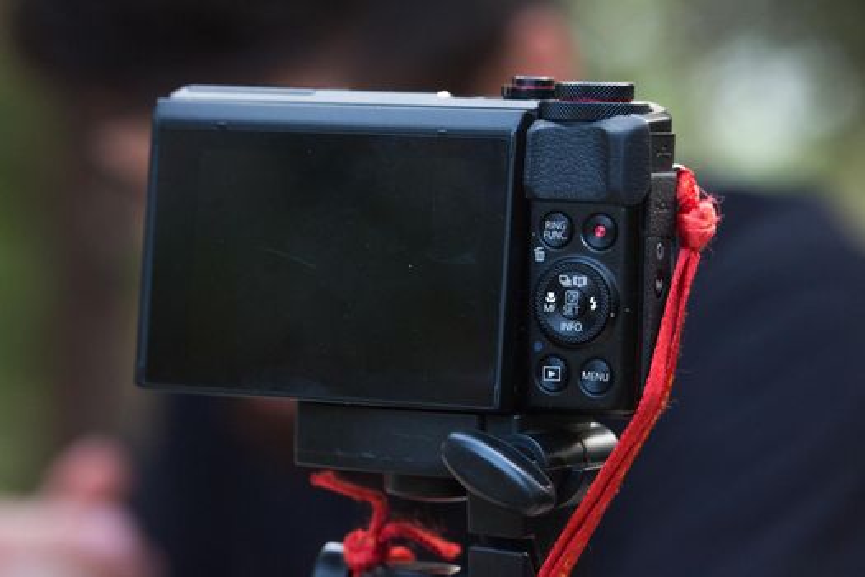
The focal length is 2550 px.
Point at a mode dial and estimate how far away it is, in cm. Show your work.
Location: (590, 103)
Opposite edges: (539, 106), (648, 104)
Span in pixels = √((648 - 539)² + (106 - 104)²) = 109 px
Real span ≈ 2.1 cm
Distance from the camera = focal length · real span / span in pixels = 2550 · 2.1 / 109 = 49.1 cm
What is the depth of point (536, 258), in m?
0.499
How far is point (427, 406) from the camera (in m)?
0.504
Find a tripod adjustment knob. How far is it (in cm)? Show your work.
Location: (498, 472)
Opposite edges: (444, 442), (554, 505)
Span in pixels = √((554 - 444)² + (505 - 442)²) = 127 px
Real span ≈ 2.4 cm
Distance from the camera = focal length · real span / span in pixels = 2550 · 2.4 / 127 = 48.2 cm
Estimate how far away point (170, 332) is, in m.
0.524
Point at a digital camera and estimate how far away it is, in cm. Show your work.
Location: (409, 254)
Opposite edges: (147, 259), (671, 244)
Span in pixels = √((671 - 147)² + (259 - 244)²) = 524 px
Real span ≈ 10.3 cm
Distance from the camera = focal length · real span / span in pixels = 2550 · 10.3 / 524 = 50.1 cm
